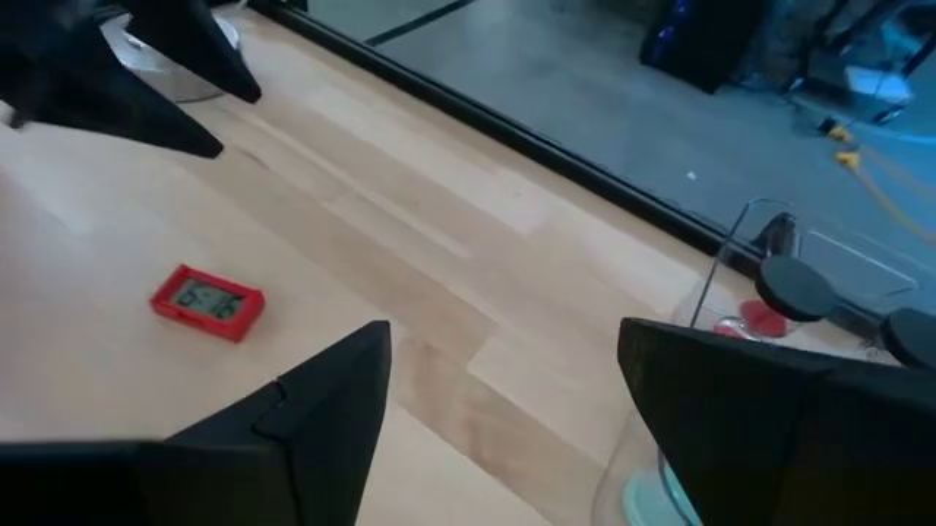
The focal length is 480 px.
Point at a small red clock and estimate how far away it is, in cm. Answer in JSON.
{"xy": [199, 300], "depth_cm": 31.7}
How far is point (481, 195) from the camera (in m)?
0.448
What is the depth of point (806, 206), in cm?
202.9
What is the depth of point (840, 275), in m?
0.337
